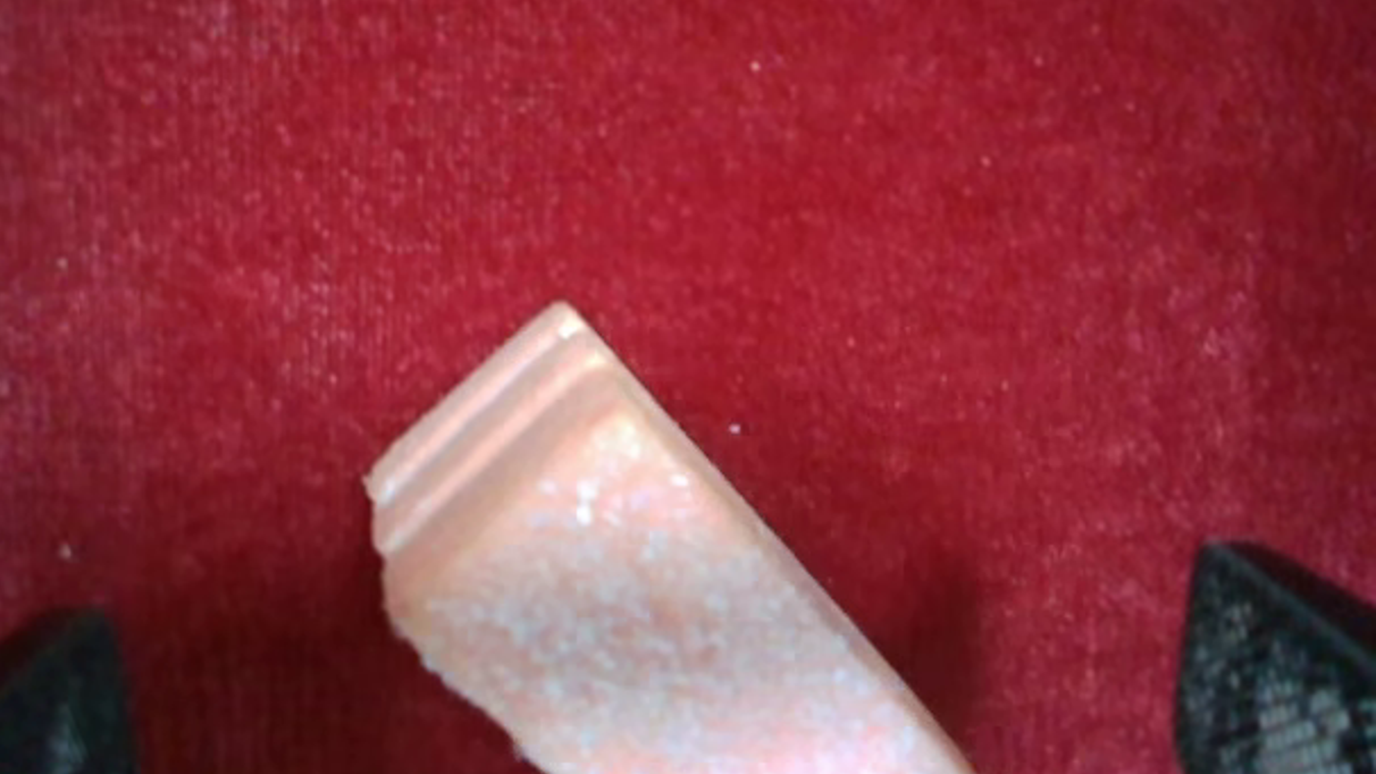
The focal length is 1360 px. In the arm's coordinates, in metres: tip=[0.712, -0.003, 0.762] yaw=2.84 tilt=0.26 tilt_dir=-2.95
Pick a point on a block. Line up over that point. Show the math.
Block: at (607, 589)
Going straight down, the gripper lands at: (698, 650)
Offset right in the picture ≈ -0.008 m
Offset up in the picture ≈ 0.008 m
Picture right, in the arm's axes = (cos(yaw), sin(yaw)) = (cos(2.84), sin(2.84)) = (-0.955, 0.297)
Picture up, in the arm's axes = (-sin(yaw), cos(yaw)) = (-0.297, -0.955)
Move = offset right × picture right + offset up × picture up = -0.008 × (-0.955, 0.297) + 0.008 × (-0.297, -0.955) = (0.005, -0.010) m
New position = tip + move = (0.712, -0.003) + (0.005, -0.010) = (0.717, -0.013) m
Length of the move = √(0.005² + (-0.010)²) = 0.011 m
Lined up to begin with (within 0.02 m)? 0.011 < 0.02, so yes
